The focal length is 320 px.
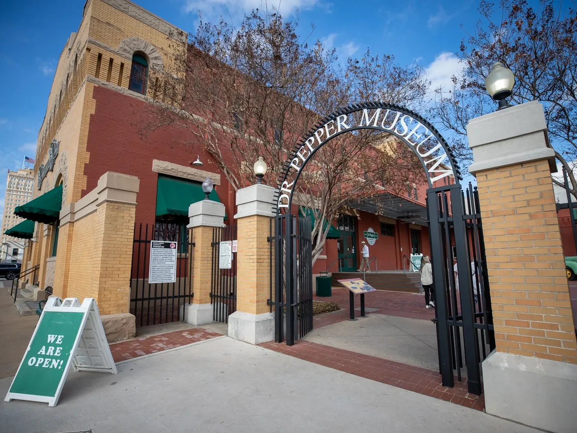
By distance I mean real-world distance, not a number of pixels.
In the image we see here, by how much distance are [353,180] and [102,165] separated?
8950 mm

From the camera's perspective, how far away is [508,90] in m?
3.90

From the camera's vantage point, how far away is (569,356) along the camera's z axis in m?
3.09

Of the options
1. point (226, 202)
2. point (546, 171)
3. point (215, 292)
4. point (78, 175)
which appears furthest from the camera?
point (226, 202)

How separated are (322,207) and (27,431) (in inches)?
313

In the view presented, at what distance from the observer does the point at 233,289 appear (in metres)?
7.86

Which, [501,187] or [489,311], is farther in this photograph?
[489,311]

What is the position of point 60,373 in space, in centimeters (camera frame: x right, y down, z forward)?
(-269, 185, 378)

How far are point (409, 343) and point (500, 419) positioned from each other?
9.87ft

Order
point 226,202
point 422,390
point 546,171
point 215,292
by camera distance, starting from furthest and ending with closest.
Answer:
point 226,202 → point 215,292 → point 422,390 → point 546,171

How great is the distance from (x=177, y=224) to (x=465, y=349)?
11378 mm

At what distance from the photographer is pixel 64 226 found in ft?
35.5

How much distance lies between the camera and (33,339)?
4103mm

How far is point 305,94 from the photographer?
9.87 metres

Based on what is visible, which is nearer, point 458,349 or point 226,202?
point 458,349

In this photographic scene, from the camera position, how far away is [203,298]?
826 centimetres

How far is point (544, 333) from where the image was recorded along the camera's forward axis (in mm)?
3240

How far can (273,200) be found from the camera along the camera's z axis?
6880 millimetres

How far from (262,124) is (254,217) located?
495 centimetres

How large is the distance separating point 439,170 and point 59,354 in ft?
18.4

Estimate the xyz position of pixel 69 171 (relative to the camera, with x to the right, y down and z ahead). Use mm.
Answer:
(-7961, -1632, 11694)

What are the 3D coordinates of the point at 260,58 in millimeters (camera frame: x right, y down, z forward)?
(-804, -4505, 9214)

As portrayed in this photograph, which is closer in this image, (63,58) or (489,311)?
(489,311)
